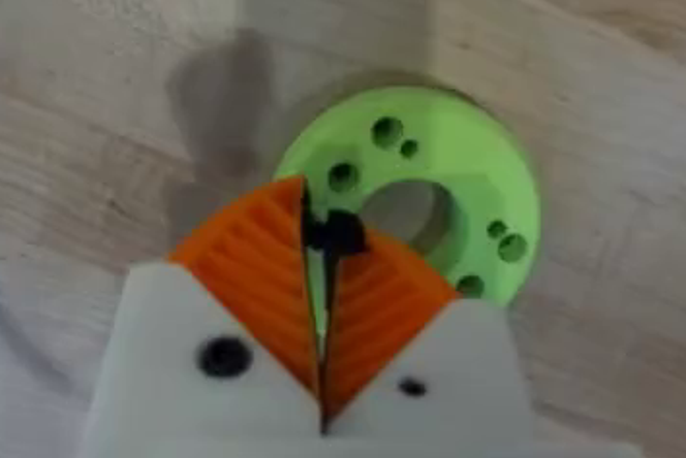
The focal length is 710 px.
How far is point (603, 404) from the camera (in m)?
0.274
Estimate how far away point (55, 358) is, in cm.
24.6
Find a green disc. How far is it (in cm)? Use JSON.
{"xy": [405, 132], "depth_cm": 21.9}
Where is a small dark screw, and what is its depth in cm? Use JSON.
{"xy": [225, 356], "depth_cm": 14.5}
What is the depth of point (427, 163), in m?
0.220
